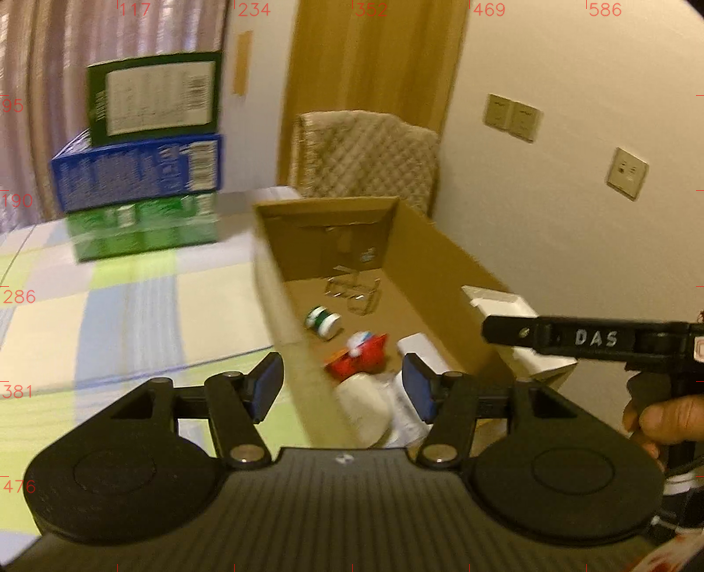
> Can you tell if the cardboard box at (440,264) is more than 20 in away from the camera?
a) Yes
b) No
b
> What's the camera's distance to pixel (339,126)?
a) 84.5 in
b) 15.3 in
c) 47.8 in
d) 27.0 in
d
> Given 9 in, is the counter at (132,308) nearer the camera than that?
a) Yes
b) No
b
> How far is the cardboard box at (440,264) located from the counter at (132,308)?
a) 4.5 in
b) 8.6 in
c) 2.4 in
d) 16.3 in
d
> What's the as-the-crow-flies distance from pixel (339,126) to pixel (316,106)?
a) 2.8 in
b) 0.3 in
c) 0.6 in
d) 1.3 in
a
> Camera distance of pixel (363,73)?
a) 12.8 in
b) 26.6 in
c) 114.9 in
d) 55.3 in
b
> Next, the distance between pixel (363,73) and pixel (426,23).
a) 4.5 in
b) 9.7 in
b
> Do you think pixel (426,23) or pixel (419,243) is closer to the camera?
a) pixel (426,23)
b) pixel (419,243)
b
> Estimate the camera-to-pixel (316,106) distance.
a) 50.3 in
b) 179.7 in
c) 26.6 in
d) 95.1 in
c
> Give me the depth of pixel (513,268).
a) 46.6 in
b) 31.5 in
b
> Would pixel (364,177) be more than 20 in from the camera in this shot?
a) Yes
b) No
a
